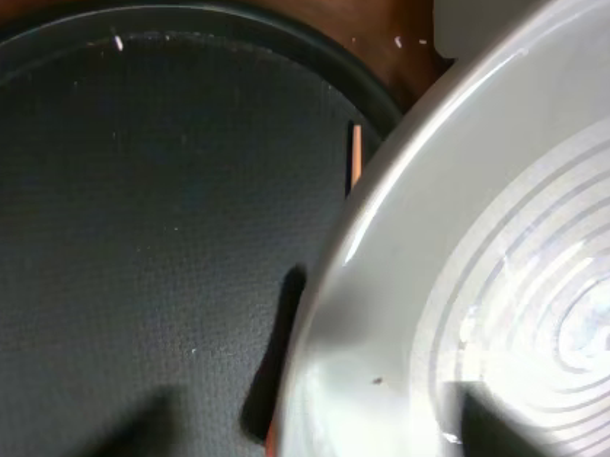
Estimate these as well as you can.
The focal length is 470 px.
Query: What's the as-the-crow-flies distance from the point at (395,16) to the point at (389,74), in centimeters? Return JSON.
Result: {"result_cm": 3.7}
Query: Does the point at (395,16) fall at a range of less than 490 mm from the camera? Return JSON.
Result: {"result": true}
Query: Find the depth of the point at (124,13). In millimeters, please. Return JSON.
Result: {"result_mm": 225}
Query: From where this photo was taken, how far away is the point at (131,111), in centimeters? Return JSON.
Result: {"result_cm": 24.8}
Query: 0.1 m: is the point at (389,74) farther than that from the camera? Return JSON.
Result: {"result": true}
